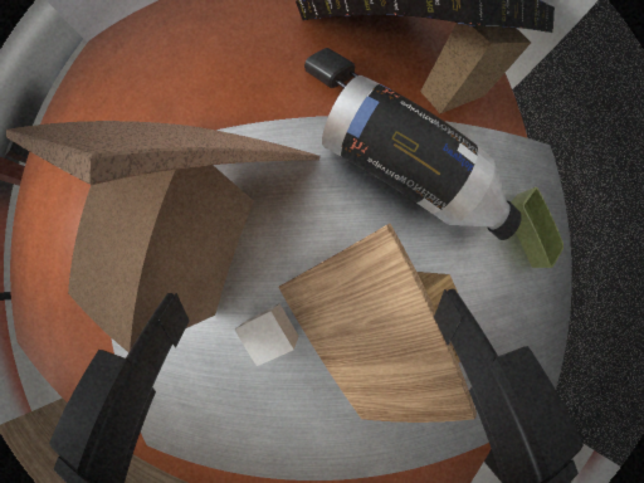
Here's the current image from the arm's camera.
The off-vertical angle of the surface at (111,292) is 90°.
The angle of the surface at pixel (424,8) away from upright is 0°.
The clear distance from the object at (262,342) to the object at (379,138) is 11.6 cm.
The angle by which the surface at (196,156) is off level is 89°.
